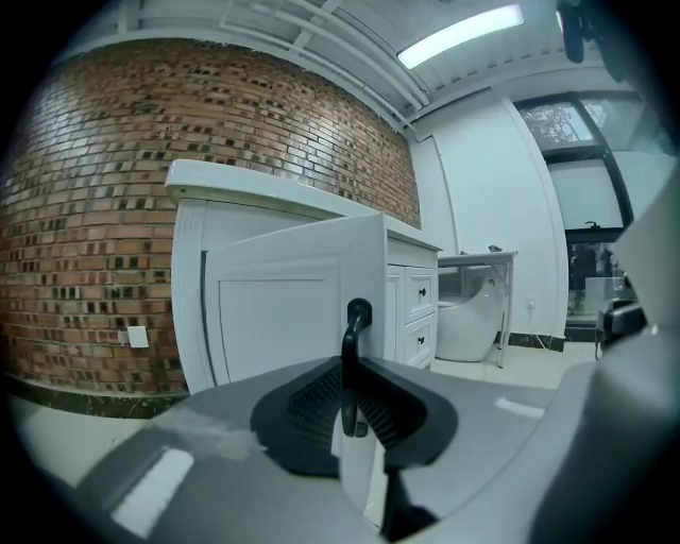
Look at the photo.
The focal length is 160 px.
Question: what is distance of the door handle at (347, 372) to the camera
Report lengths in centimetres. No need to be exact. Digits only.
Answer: 10

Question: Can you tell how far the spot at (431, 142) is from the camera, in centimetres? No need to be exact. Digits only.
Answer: 161

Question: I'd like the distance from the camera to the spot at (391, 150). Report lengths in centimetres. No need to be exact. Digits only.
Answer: 150

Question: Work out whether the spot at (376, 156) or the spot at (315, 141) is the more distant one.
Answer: spot at (376, 156)

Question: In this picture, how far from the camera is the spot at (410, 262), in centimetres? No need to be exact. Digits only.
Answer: 63

